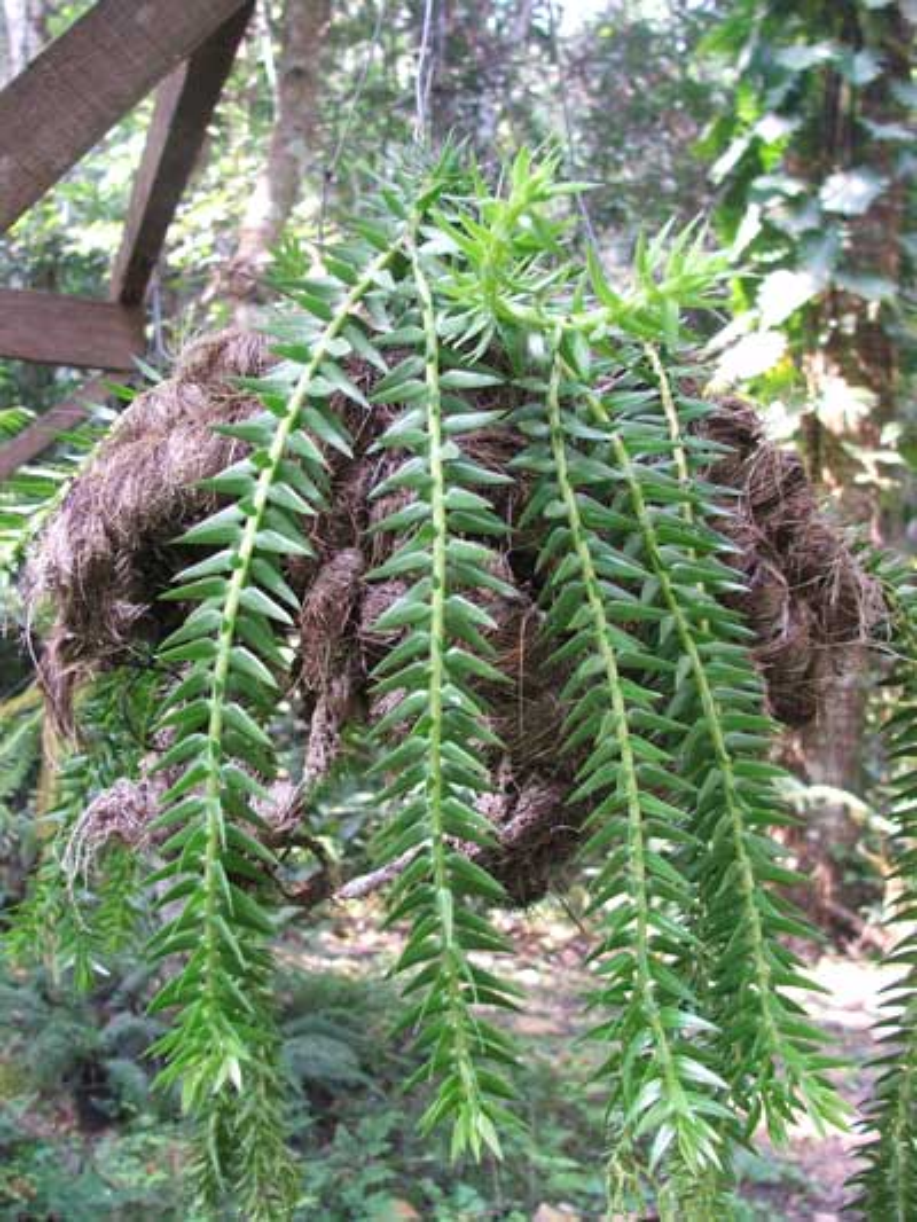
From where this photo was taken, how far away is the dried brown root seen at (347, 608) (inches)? 38.1in
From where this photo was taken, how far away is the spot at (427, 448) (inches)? 34.3in
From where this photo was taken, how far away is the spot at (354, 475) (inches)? 39.1in
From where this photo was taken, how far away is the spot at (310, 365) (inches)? 35.6in
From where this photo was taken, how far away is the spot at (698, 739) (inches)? 35.1in
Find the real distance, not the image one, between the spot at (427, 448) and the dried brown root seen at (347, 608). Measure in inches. 5.2in
